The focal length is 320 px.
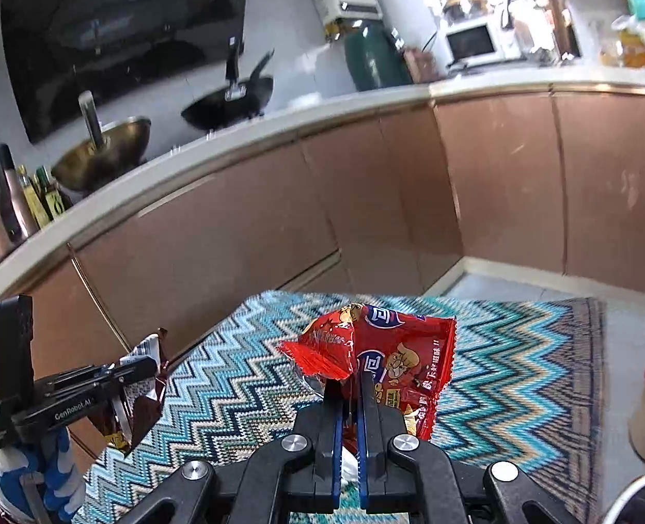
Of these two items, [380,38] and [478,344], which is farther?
[380,38]

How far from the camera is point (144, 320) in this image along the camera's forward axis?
57.7 cm

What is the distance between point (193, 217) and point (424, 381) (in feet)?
1.979

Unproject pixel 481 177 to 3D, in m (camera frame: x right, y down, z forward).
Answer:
(0.566, -0.321, 1.032)

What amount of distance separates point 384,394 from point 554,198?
3.455ft

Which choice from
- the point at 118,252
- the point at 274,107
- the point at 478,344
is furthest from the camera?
the point at 274,107

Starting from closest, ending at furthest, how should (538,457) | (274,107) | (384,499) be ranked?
1. (384,499)
2. (538,457)
3. (274,107)

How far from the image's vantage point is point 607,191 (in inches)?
26.00

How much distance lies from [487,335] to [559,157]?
80.7 cm

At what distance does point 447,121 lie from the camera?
1.020 meters

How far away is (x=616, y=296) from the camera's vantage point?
0.746 m

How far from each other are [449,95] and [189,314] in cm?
105.9

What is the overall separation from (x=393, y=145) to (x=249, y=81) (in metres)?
0.483

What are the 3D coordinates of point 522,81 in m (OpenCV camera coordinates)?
(0.593, -0.585, 0.724)

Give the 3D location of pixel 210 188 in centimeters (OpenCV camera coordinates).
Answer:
(-23.6, -15.9, 63.4)

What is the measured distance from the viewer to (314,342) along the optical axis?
123mm

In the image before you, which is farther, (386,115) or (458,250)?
(458,250)

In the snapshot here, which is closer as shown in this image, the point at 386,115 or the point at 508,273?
the point at 386,115

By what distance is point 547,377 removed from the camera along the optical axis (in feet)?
0.793

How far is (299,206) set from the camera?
2.533 feet

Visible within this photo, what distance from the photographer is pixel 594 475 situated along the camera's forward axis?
5.21 inches

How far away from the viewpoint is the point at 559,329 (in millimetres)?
280

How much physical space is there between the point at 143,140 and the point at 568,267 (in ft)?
4.647
